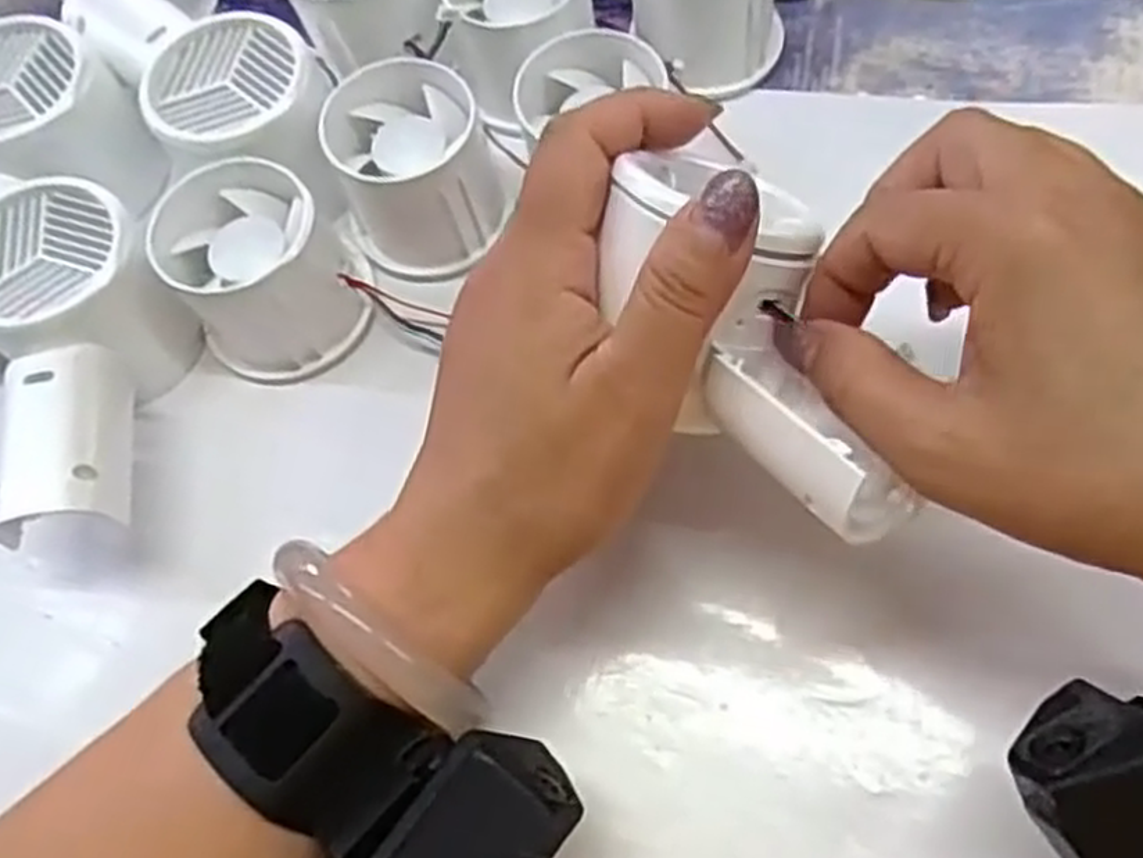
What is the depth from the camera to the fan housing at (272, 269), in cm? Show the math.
Opposite edges: (192, 171), (330, 366)
Physical size parallel to the image plane ~ 7.9 cm
Size in the image = sqrt((330 - 192)**2 + (366 - 171)**2) = 239 px
Focal length ~ 1040 px
Distance = focal length * physical size / size in the image = 1040 * 7.9 / 239 = 34.4 cm
